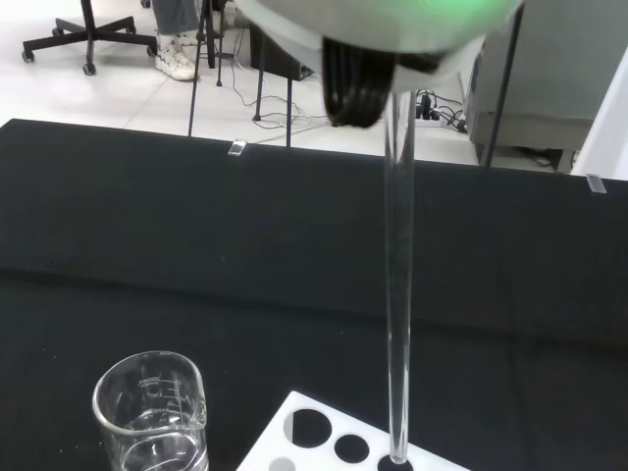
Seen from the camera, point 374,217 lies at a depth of 73 cm.
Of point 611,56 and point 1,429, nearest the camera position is point 1,429.
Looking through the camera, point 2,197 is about 72 cm away.
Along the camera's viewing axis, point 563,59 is 204 cm out.
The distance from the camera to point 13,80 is 280 cm.
